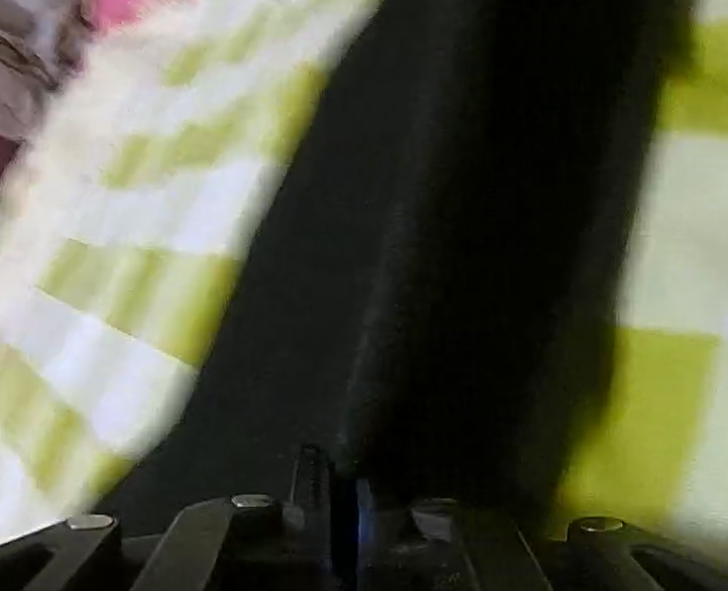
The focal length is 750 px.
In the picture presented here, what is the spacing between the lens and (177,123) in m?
0.564

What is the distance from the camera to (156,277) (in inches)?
16.08

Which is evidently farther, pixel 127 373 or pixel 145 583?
pixel 127 373

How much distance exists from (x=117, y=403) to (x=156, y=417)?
5.2cm

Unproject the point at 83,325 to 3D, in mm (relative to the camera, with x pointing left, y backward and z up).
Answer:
(183, -469, -20)

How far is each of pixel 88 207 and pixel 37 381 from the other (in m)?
0.205

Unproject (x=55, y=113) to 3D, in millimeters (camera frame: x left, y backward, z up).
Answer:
(441, -996, 261)

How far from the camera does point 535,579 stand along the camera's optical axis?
81 millimetres

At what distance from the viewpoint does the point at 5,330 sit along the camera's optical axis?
2.065 feet

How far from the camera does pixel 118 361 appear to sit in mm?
391

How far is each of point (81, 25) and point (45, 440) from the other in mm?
1691

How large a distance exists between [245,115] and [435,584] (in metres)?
0.367

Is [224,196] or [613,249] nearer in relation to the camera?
[613,249]

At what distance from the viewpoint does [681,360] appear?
0.491 ft

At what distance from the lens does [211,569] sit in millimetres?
84

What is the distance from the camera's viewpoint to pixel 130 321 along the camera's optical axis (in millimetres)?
404

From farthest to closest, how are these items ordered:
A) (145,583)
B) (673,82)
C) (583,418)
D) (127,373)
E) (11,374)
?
1. (11,374)
2. (127,373)
3. (673,82)
4. (583,418)
5. (145,583)
